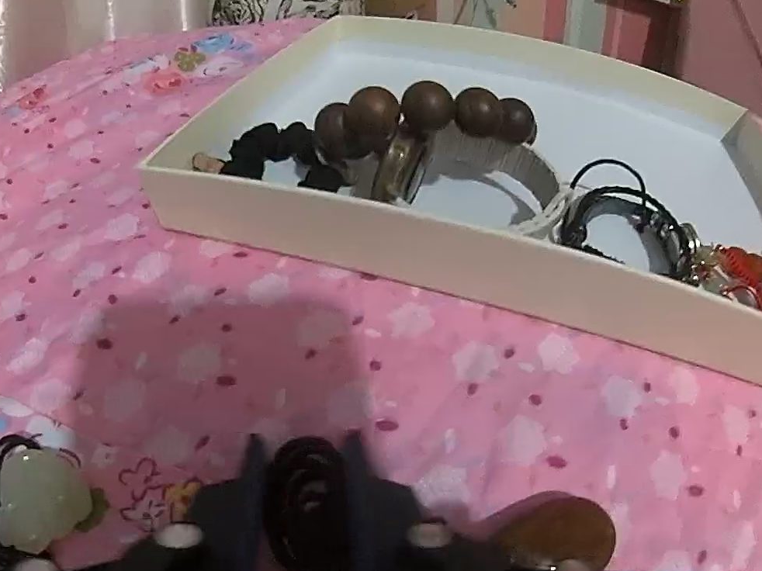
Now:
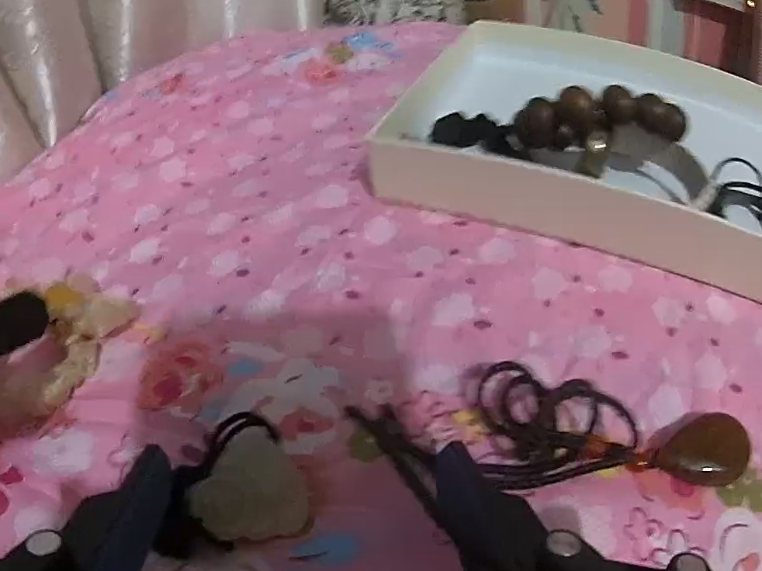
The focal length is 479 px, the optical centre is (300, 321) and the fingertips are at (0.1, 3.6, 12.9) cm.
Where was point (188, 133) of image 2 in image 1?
[20, 158]
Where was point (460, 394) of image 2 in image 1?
[182, 464]
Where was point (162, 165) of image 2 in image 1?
out of view
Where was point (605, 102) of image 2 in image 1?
[406, 102]
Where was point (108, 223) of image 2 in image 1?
out of view
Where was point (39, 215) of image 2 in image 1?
out of view
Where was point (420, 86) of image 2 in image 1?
[231, 97]
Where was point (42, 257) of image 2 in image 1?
out of view
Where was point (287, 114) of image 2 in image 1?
[110, 133]
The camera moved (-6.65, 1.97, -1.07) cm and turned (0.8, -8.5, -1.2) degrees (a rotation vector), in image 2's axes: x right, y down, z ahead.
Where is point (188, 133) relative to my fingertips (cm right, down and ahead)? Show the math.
Same point in image 1: (20, 158)
Lens distortion: too large to triangulate
Estimated depth ≈ 30.5 cm
Right of the camera ≈ -7.6 cm
Down from the camera ≈ -12.9 cm
From the fingertips = (right, down, depth) - fingertips = (-7.6, -12.9, 30.5) - (0.1, 3.6, 12.9) = (-7.7, -16.5, 17.6) cm
Between the fingers? no
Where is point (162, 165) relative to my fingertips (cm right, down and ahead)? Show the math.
Same point in image 1: out of view, so can't triangulate
Estimated depth ≈ 26.5 cm
Right of the camera ≈ -8.2 cm
Down from the camera ≈ -9.3 cm
From the fingertips = (right, down, depth) - fingertips = (-8.2, -9.3, 26.5) - (0.1, 3.6, 12.9) = (-8.3, -12.9, 13.6) cm
Between the fingers? no
